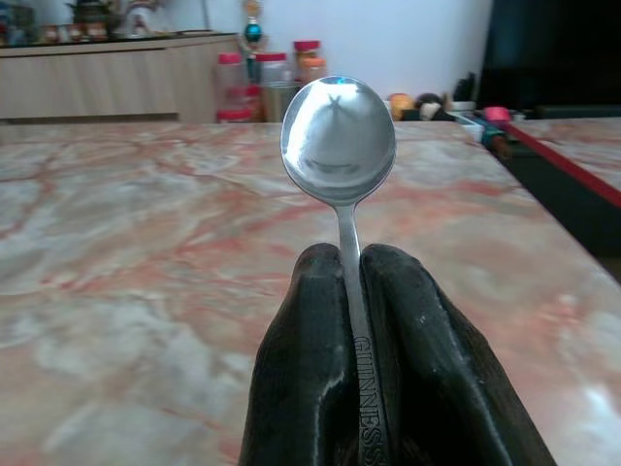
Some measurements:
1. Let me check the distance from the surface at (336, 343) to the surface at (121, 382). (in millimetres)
219 mm.
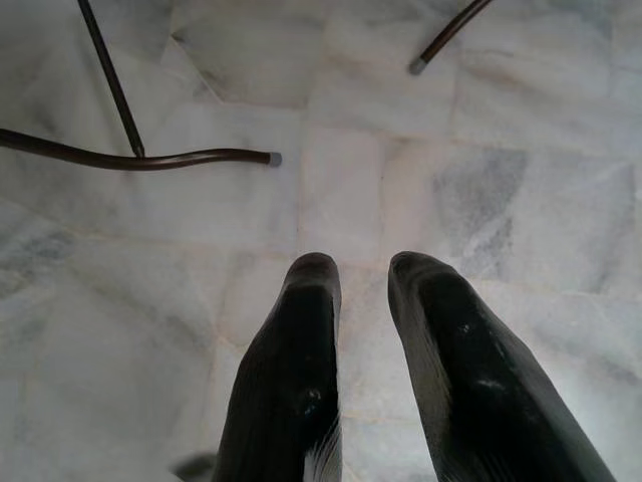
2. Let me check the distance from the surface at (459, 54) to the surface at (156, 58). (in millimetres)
662 mm.
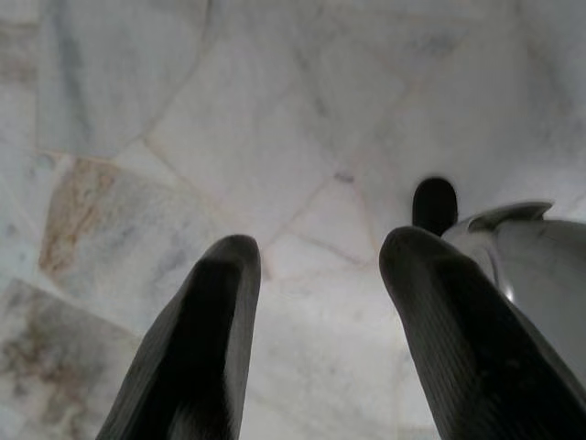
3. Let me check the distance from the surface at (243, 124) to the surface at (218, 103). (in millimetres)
62 mm.
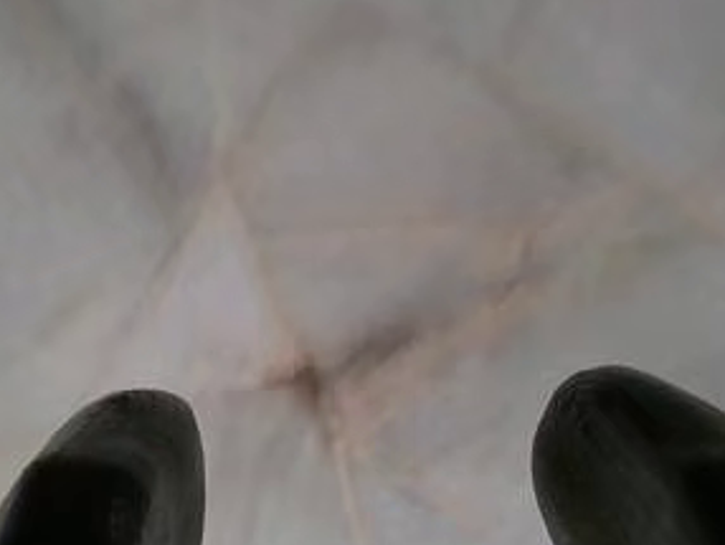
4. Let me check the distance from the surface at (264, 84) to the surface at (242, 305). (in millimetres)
151 mm.
